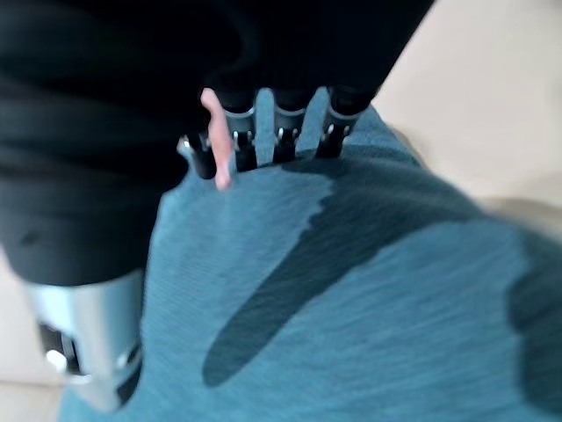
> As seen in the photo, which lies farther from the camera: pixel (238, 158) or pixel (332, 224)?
pixel (238, 158)
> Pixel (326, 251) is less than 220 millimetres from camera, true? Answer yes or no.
yes
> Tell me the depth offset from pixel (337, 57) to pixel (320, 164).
76 millimetres
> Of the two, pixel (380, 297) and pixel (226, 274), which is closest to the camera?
pixel (380, 297)
